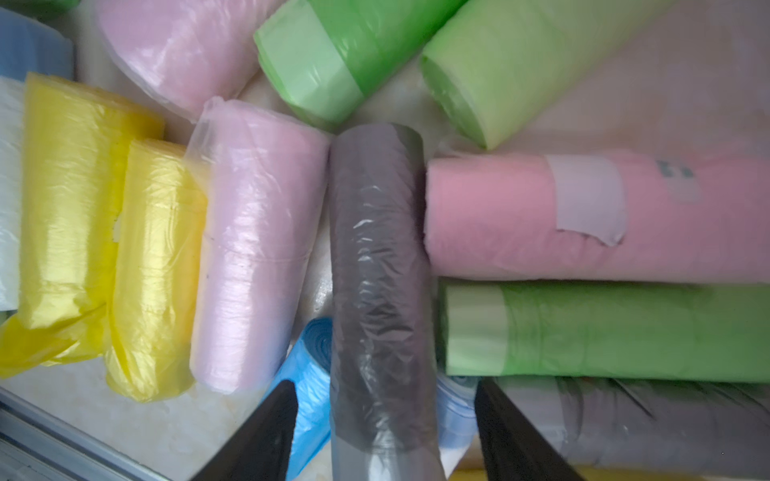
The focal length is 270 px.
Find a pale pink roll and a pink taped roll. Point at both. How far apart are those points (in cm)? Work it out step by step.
Pale pink roll: at (258, 249), depth ≈ 12.1 cm
Pink taped roll: at (583, 217), depth ≈ 10.1 cm
Gap across the image ≈ 13.1 cm
Depth gap = 12.1 - 10.1 = 2.0 cm
Straight-line distance = √(gap across the image² + depth gap²) = √(13.1² + 2.0²) = 13.3 cm
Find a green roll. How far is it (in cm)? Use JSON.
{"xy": [604, 328], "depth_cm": 11.7}
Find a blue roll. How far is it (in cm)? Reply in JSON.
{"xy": [308, 366], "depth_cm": 13.5}
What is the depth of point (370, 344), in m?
0.105
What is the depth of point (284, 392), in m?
0.086
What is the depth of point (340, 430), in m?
0.104
